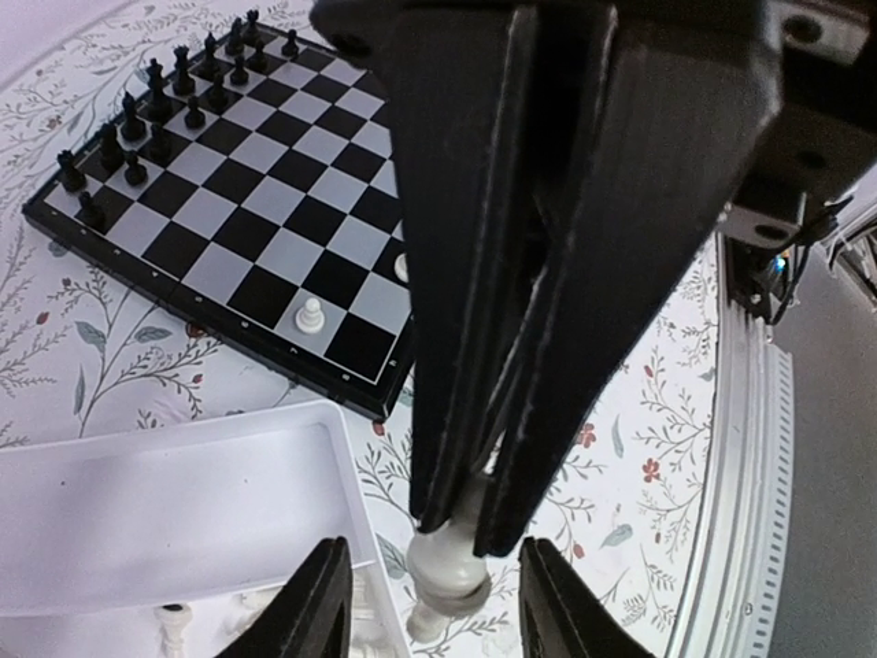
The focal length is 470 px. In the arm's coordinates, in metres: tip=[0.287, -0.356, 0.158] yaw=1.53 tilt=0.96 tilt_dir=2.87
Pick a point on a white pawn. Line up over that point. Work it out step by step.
White pawn: pixel (309, 318)
Where the gripper would land: (436, 559)
Offset right in the image ≈ -0.031 m
Offset up in the image ≈ 0.118 m
Image right, in the arm's axes = (cos(yaw), sin(yaw)) = (cos(1.53), sin(1.53)) = (0.041, 0.999)
Image up, in the arm's axes = (-sin(yaw), cos(yaw)) = (-0.999, 0.041)
Move = offset right · image right + offset up · image up = -0.031 · (0.041, 0.999) + 0.118 · (-0.999, 0.041) = (-0.119, -0.026) m
Goal = tip + move = (0.287, -0.356) + (-0.119, -0.026) = (0.168, -0.382) m
Length of the move = √((-0.119)² + (-0.026)²) = 0.122 m
Lined up to begin with (within 0.02 m)? 0.122 ≥ 0.02, so no
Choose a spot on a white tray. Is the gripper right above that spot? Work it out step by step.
White tray: pixel (189, 513)
Where the gripper would land: (436, 559)
Offset right in the image ≈ -0.085 m
Offset up in the image ≈ 0.011 m
Image right, in the arm's axes = (cos(yaw), sin(yaw)) = (cos(1.53), sin(1.53)) = (0.041, 0.999)
Image up, in the arm's axes = (-sin(yaw), cos(yaw)) = (-0.999, 0.041)
Move = offset right · image right + offset up · image up = -0.085 · (0.041, 0.999) + 0.011 · (-0.999, 0.041) = (-0.014, -0.084) m
Goal = tip + move = (0.287, -0.356) + (-0.014, -0.084) = (0.273, -0.440) m
Length of the move = √((-0.014)² + (-0.084)²) = 0.085 m
Lined up (within 0.02 m)? 0.085 ≥ 0.02, so no
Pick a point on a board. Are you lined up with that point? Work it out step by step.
Board: pixel (269, 211)
Where the gripper would land: (436, 559)
Offset right in the image ≈ -0.067 m
Offset up in the image ≈ 0.193 m
Image right, in the arm's axes = (cos(yaw), sin(yaw)) = (cos(1.53), sin(1.53)) = (0.041, 0.999)
Image up, in the arm's axes = (-sin(yaw), cos(yaw)) = (-0.999, 0.041)
Move = offset right · image right + offset up · image up = -0.067 · (0.041, 0.999) + 0.193 · (-0.999, 0.041) = (-0.196, -0.059) m
Goal = tip + move = (0.287, -0.356) + (-0.196, -0.059) = (0.091, -0.415) m
Length of the move = √((-0.196)² + (-0.059)²) = 0.205 m
Lined up (within 0.02 m)? 0.205 ≥ 0.02, so no
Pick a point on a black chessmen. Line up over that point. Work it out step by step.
Black chessmen: pixel (132, 129)
Where the gripper would land: (436, 559)
Offset right in the image ≈ -0.183 m
Offset up in the image ≈ 0.246 m
Image right, in the arm's axes = (cos(yaw), sin(yaw)) = (cos(1.53), sin(1.53)) = (0.041, 0.999)
Image up, in the arm's axes = (-sin(yaw), cos(yaw)) = (-0.999, 0.041)
Move = offset right · image right + offset up · image up = -0.183 · (0.041, 0.999) + 0.246 · (-0.999, 0.041) = (-0.253, -0.173) m
Goal = tip + move = (0.287, -0.356) + (-0.253, -0.173) = (0.034, -0.529) m
Length of the move = √((-0.253)² + (-0.173)²) = 0.306 m
Lined up to begin with (within 0.02 m)? 0.306 ≥ 0.02, so no
